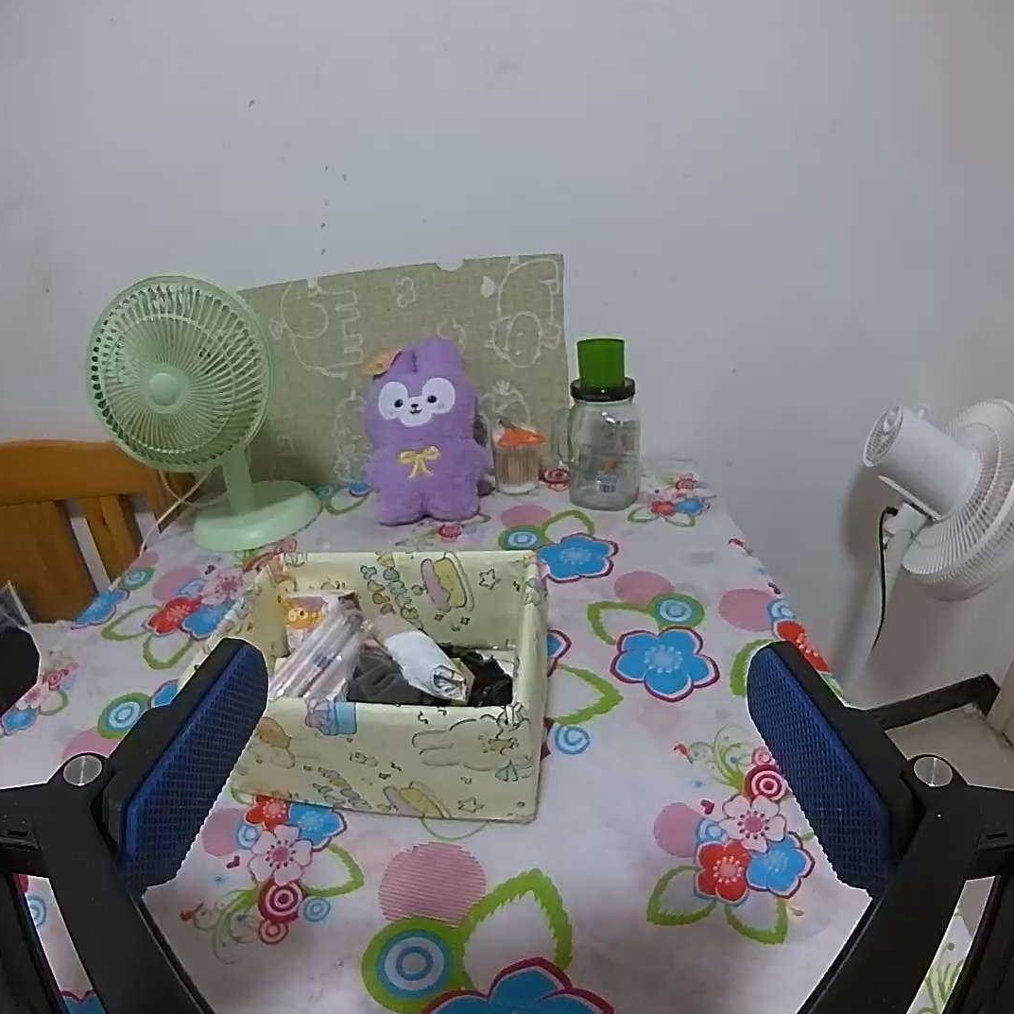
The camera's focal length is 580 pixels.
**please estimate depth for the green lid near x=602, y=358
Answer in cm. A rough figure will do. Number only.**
60

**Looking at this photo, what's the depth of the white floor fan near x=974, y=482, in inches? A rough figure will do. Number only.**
23

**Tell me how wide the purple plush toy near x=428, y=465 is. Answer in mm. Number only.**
123

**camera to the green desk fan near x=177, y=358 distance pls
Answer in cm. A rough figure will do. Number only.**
50

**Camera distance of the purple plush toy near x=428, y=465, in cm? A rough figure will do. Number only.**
64

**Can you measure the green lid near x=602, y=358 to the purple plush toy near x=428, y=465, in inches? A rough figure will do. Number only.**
9

